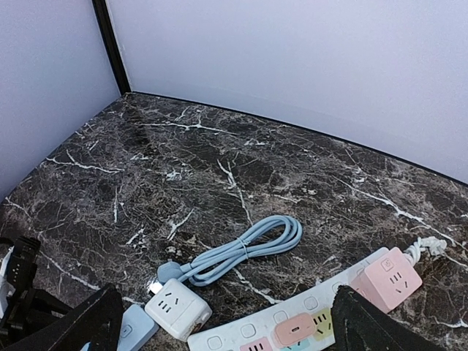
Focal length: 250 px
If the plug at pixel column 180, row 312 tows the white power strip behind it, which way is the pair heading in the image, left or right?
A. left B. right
A
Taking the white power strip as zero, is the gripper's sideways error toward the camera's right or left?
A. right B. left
B
